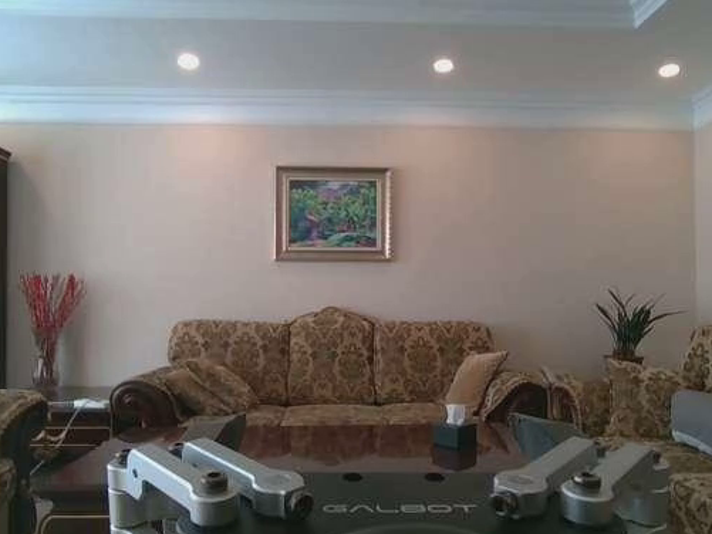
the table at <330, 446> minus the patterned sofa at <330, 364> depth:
-4.5 feet
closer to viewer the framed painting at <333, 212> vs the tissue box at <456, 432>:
the tissue box
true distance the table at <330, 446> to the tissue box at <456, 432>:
1.6 feet
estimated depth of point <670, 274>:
13.1 feet
